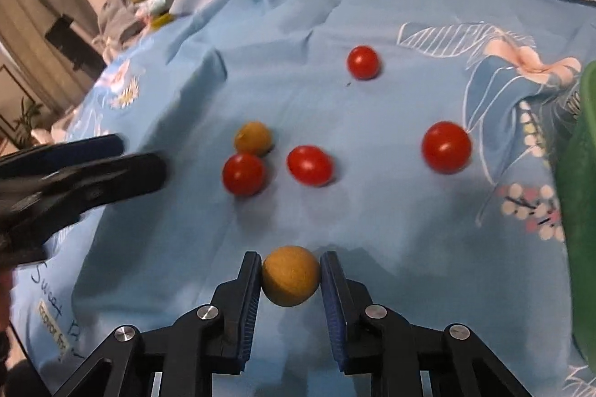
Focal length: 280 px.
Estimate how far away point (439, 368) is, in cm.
6.0
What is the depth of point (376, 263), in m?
0.137
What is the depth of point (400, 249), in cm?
13.8
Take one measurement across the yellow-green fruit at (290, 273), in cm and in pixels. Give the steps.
Real span ≈ 2.5 cm
Endpoints: (290, 245), (290, 306)
Apparent span = 306 - 245 = 61 px
